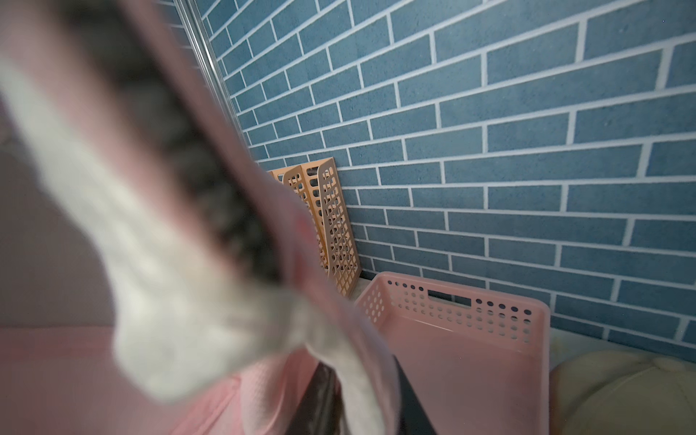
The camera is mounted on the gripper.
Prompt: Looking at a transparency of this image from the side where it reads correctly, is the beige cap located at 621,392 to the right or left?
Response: right

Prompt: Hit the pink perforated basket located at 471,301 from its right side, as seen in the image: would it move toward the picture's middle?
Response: yes

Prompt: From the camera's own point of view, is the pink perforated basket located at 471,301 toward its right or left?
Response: right

